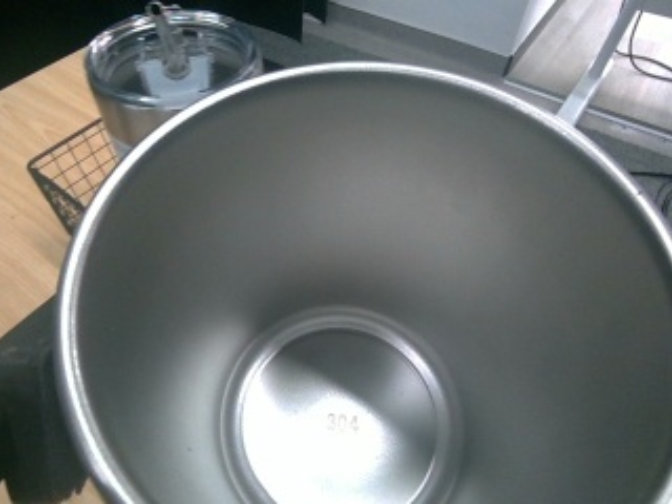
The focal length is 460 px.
Taking depth into account, the steel cup at x=370, y=316 and pixel x=509, y=66 are seventy-two inches apart.
The camera's distance to pixel x=5, y=175 comes out to sixteen inches.
Pixel x=362, y=206 has a depth from the camera of four inches.
The steel cup at x=370, y=316 has a depth from the camera of five inches.
Pixel x=177, y=68 is at a depth of nine inches.
As the crow flies, pixel x=280, y=32 to pixel x=362, y=206 is sixty-one inches.
distance from pixel x=177, y=68 to pixel x=257, y=454 is roughly seven inches
